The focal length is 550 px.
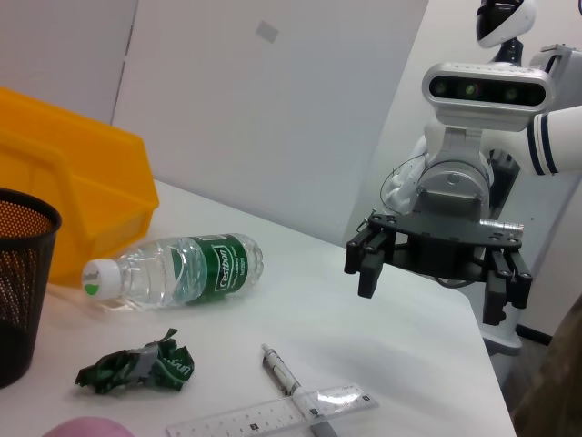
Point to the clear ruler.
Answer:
(273, 415)

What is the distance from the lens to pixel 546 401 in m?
1.817

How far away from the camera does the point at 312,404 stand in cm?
41.3

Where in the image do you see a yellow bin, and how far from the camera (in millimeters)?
[63, 182], 434 millimeters

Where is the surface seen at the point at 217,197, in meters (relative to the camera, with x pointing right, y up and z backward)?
(-0.106, 0.038, -0.877)

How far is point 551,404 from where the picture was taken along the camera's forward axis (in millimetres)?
1798

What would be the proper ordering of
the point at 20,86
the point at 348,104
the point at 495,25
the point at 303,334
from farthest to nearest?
the point at 495,25 > the point at 348,104 > the point at 20,86 > the point at 303,334

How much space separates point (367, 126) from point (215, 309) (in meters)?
0.411

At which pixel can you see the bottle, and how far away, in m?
(178, 269), 0.479 m

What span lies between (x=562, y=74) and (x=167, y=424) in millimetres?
1957

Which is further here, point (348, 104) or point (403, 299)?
point (348, 104)

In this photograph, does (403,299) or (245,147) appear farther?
(245,147)

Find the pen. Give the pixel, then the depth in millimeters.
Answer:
(280, 370), 444 millimeters

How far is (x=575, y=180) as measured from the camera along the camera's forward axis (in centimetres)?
200.9

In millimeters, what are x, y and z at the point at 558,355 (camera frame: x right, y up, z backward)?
(900, -442, -1838)

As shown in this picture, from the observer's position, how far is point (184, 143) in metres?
0.863

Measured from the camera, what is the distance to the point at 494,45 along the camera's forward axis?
2032mm

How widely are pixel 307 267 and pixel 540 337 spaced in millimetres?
2877

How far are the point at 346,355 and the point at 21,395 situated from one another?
285 millimetres

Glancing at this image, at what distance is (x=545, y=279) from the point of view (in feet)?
10.039

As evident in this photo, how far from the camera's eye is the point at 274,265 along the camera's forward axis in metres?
0.683
